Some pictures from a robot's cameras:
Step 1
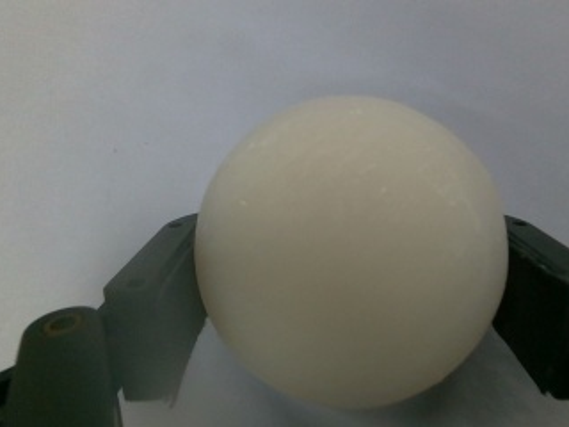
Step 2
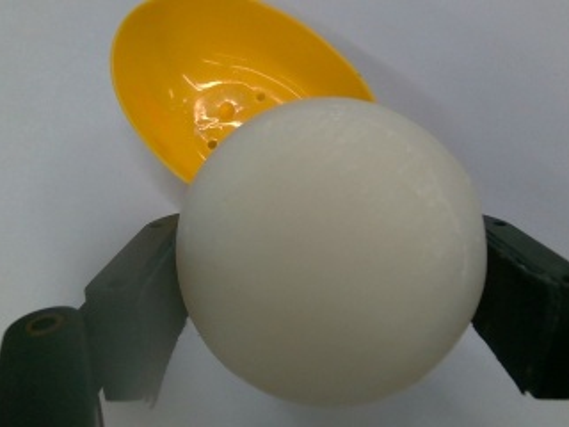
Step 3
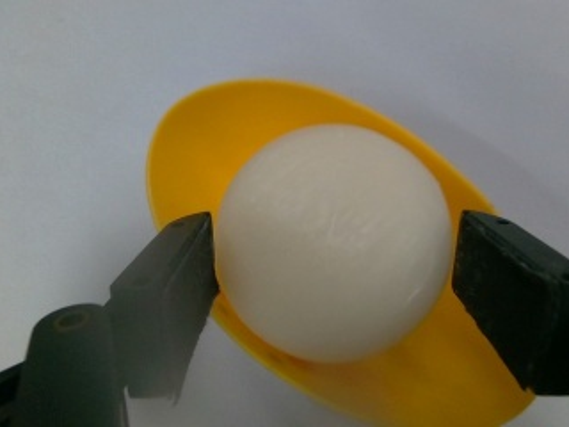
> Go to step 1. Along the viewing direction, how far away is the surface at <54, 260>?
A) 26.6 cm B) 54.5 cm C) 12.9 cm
C) 12.9 cm
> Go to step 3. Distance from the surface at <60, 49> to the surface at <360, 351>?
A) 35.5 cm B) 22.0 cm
B) 22.0 cm
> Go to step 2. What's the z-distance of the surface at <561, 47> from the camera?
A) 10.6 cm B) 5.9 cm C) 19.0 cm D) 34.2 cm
C) 19.0 cm
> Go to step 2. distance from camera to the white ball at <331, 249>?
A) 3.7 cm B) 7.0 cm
B) 7.0 cm
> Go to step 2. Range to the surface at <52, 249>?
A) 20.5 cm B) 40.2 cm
A) 20.5 cm
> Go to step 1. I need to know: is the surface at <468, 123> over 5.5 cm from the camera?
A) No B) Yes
B) Yes
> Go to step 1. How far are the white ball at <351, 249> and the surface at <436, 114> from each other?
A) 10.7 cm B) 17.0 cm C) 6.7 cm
C) 6.7 cm
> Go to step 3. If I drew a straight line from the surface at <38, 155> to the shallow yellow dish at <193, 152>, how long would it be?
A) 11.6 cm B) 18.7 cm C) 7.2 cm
A) 11.6 cm
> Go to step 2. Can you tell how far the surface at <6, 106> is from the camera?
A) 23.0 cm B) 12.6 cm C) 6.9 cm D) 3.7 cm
A) 23.0 cm
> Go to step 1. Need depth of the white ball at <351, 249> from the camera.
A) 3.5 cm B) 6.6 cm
B) 6.6 cm
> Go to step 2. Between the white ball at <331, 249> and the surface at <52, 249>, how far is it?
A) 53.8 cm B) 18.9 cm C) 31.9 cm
B) 18.9 cm
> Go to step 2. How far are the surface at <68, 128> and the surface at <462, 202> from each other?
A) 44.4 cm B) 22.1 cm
B) 22.1 cm
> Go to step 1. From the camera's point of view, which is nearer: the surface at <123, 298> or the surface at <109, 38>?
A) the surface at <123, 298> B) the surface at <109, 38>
A) the surface at <123, 298>
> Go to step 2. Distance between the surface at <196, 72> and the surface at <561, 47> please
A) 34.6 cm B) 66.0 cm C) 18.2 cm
C) 18.2 cm
